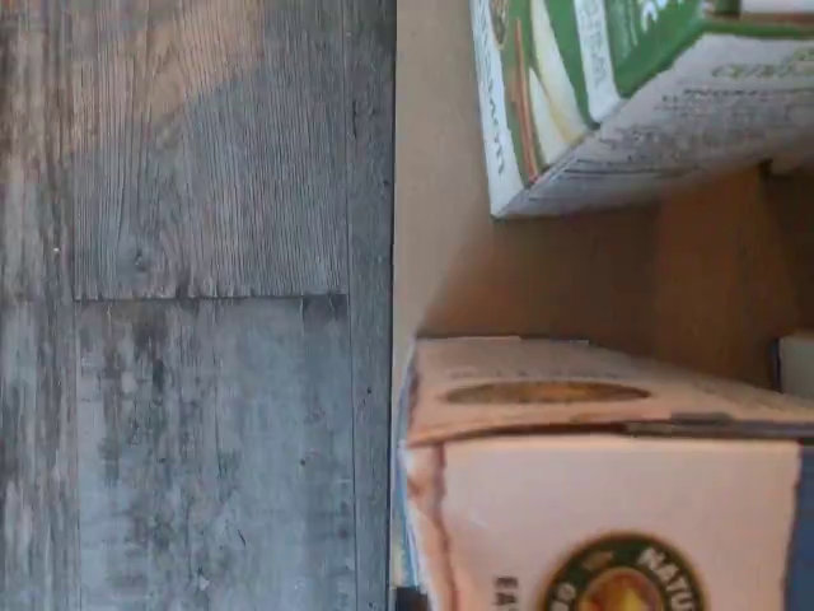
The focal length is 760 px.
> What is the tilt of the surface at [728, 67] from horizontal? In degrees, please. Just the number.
90
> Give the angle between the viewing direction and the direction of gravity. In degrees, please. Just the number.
2
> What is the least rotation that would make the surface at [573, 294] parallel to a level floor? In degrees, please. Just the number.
0
